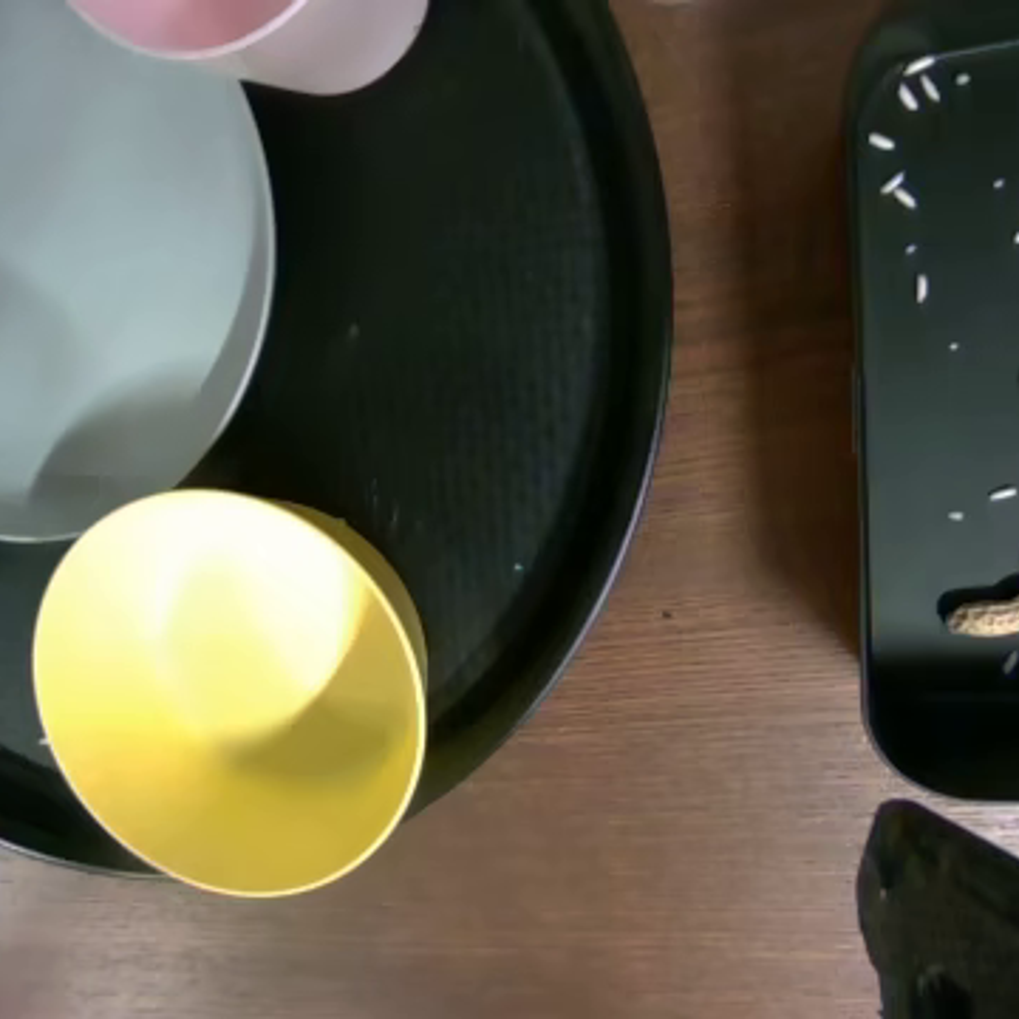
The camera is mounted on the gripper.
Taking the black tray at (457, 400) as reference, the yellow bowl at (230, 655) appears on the left side in the photo.
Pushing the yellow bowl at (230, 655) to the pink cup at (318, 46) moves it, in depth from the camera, closer
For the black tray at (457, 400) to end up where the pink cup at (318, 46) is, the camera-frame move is 1 in to the left, 3 in up and 3 in back.
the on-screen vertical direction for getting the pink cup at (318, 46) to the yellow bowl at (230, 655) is down
